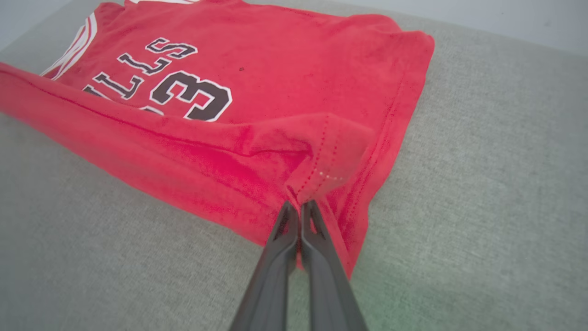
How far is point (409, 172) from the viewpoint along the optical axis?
0.514ft

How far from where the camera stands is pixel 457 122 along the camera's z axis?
173 mm

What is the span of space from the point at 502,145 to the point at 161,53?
0.321m

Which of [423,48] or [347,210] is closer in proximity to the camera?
[347,210]

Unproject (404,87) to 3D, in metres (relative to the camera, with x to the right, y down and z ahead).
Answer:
(0.090, -0.062, 0.181)

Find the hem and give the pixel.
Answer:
(330, 156)

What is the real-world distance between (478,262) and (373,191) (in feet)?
0.234

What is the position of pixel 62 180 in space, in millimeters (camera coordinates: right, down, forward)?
(-217, 16, 205)

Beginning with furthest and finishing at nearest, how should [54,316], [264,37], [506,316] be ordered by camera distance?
[264,37], [54,316], [506,316]

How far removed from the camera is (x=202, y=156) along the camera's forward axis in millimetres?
159

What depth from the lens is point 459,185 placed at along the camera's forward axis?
14.9 cm

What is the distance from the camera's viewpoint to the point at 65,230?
7.17 inches

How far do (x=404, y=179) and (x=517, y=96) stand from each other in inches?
5.36

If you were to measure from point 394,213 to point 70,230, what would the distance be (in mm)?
255

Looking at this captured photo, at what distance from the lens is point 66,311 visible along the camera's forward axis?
0.157 metres

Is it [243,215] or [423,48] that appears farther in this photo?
[423,48]

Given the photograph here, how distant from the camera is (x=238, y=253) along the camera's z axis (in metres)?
0.149

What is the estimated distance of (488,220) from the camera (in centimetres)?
13.8
